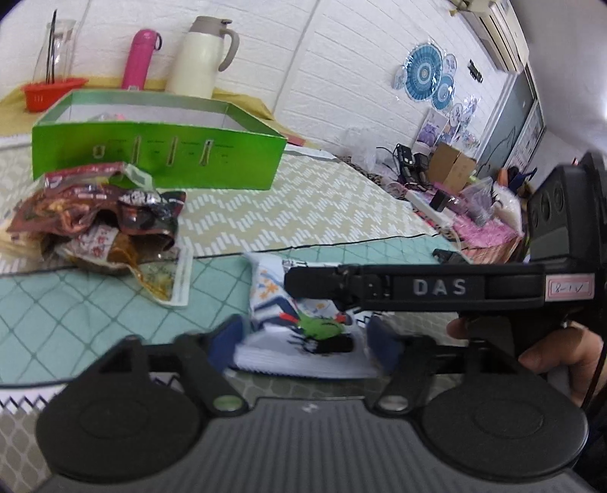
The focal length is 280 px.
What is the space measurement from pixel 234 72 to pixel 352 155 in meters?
0.560

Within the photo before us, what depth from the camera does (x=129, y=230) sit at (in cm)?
15.6

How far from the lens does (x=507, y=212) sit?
1.545m

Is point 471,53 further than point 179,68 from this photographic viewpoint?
Yes

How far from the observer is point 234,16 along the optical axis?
57.1 centimetres

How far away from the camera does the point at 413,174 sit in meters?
1.201

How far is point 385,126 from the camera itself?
1203mm

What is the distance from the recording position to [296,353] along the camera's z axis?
140 millimetres

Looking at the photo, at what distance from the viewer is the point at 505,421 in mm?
45

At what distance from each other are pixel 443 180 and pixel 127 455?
5.380 feet

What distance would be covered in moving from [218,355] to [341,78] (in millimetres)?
1070

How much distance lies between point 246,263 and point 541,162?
398.8 cm

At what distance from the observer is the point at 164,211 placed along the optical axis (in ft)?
0.608

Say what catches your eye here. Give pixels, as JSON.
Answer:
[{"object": "red basket", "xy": [53, 93]}]

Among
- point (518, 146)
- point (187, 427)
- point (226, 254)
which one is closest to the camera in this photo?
point (187, 427)

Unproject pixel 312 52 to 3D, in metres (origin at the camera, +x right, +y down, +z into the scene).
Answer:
(-0.002, -0.673, 0.780)

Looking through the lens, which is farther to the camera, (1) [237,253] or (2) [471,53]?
(2) [471,53]

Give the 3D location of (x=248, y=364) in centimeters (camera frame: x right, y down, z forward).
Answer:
(-3.2, 5.6, 13.1)
